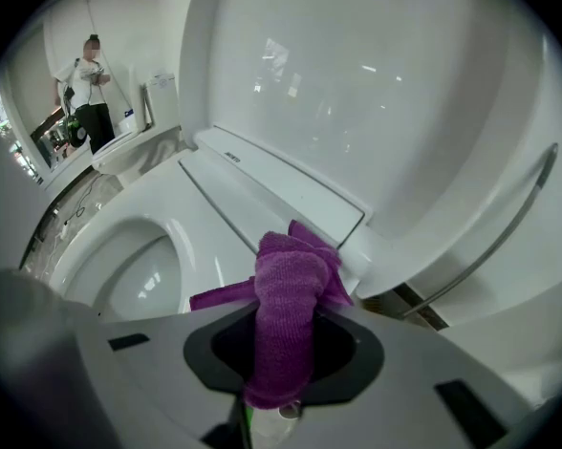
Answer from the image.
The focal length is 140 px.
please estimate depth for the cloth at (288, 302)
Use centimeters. 7.4 centimeters
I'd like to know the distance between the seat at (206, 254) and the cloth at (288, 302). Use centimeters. 11.9 centimeters
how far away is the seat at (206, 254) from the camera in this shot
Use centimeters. 15.4 centimeters
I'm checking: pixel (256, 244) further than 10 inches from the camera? Nope
